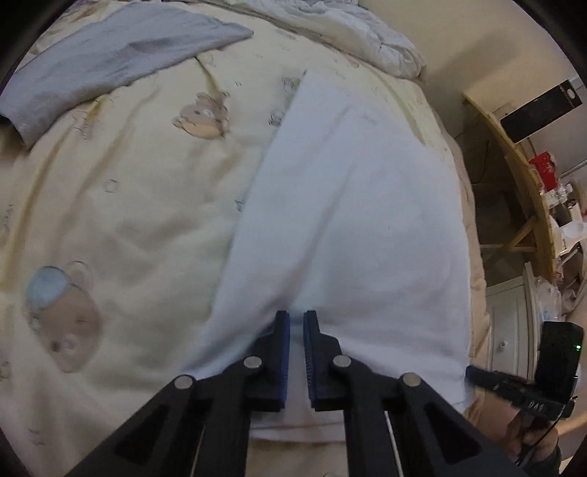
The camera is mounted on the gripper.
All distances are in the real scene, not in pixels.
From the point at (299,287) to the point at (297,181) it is 2.5 inches.
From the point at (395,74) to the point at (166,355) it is 33.8 inches.
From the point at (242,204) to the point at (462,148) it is 52.7 inches.
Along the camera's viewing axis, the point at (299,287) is 4.5 inches out.
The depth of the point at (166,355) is 3.4 inches.
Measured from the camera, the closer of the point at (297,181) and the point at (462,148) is the point at (297,181).
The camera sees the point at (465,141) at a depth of 33.2 inches.
